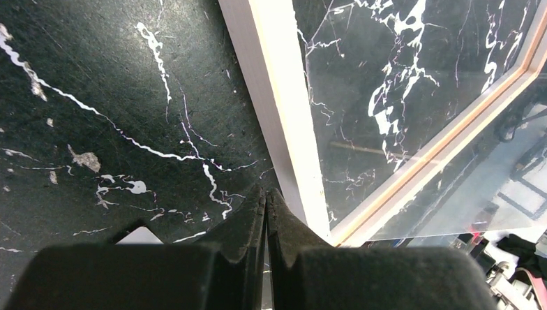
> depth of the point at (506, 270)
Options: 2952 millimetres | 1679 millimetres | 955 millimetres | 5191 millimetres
955 millimetres
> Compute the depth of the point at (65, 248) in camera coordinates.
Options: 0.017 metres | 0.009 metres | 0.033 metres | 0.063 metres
0.033 metres
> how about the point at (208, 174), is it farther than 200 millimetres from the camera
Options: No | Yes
No
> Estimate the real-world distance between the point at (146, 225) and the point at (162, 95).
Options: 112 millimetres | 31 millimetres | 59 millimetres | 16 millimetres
59 millimetres
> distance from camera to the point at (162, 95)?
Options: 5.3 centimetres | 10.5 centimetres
10.5 centimetres
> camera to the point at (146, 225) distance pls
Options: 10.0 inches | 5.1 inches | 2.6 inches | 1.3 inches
5.1 inches
